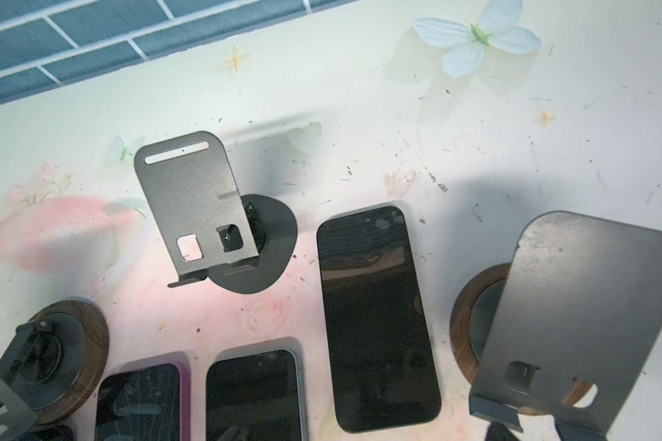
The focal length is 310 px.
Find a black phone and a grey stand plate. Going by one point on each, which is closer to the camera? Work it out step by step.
Black phone: pixel (382, 367), depth ≈ 21.2 cm
Grey stand plate: pixel (596, 277), depth ≈ 13.9 cm
Comparison: 13.9 < 21.2
Closer to the camera: grey stand plate
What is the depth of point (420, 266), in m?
0.236
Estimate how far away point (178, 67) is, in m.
0.347
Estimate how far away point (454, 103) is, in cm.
27.5
